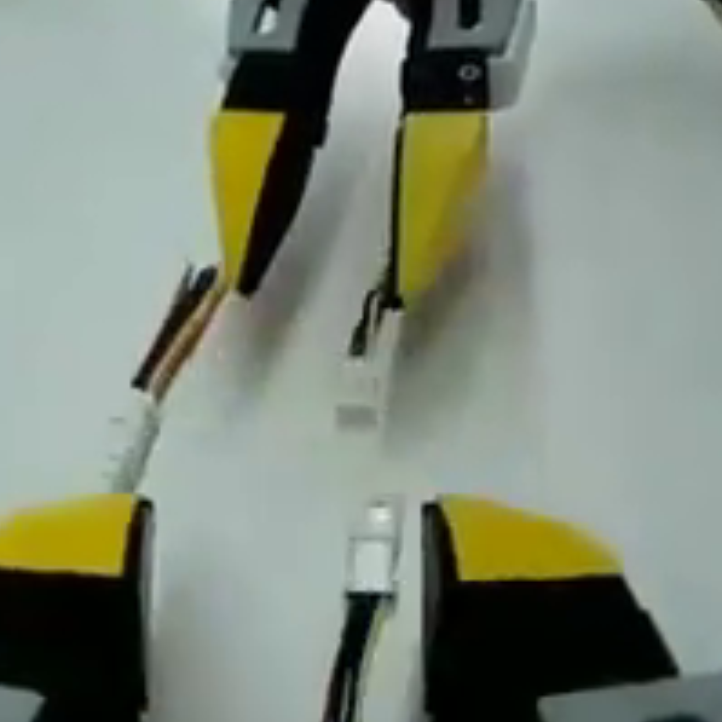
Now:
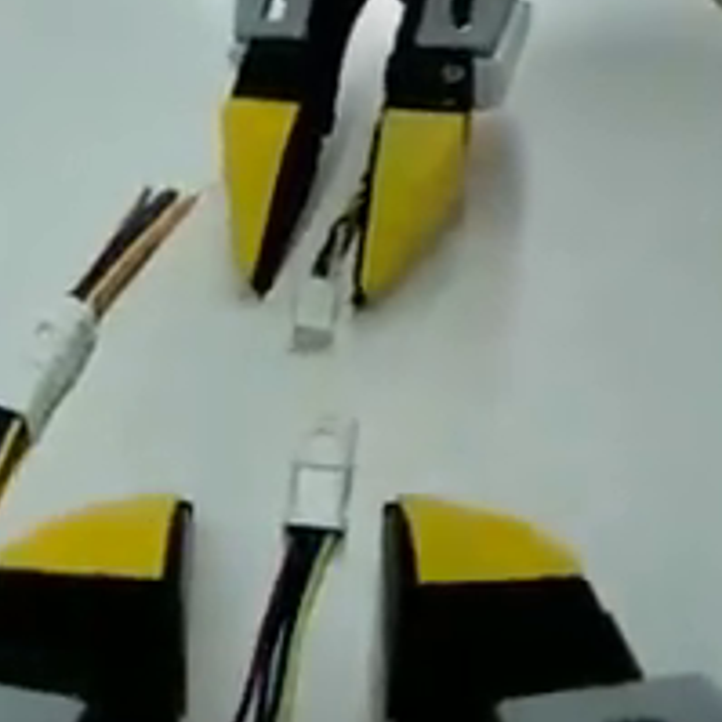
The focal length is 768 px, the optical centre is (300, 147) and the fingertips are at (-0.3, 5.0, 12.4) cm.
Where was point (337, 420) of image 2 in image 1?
[389, 495]
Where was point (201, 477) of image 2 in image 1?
[255, 543]
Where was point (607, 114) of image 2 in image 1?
[616, 137]
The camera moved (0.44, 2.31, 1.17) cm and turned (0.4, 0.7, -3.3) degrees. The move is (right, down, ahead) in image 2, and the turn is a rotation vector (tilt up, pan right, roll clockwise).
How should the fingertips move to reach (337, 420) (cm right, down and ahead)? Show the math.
Same point in image 1: (389, 495)
Lens distortion: too large to triangulate
Depth ~ 14.7 cm
Right of the camera ~ 0.7 cm
Down from the camera ~ 5.5 cm
Offset = (right, down, depth) - fingertips = (0.7, 5.5, 14.7) - (-0.3, 5.0, 12.4) = (1.0, 0.5, 2.3) cm
Would closing now pinch that exact spot? no
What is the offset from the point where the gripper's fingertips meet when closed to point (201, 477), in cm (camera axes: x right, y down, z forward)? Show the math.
Same point in image 1: (255, 543)
Lens distortion: too large to triangulate
Depth ~ 13.5 cm
Right of the camera ~ -1.9 cm
Down from the camera ~ 6.2 cm
Offset = (right, down, depth) - fingertips = (-1.9, 6.2, 13.5) - (-0.3, 5.0, 12.4) = (-1.6, 1.2, 1.1) cm
Would closing now pinch that exact spot? maybe
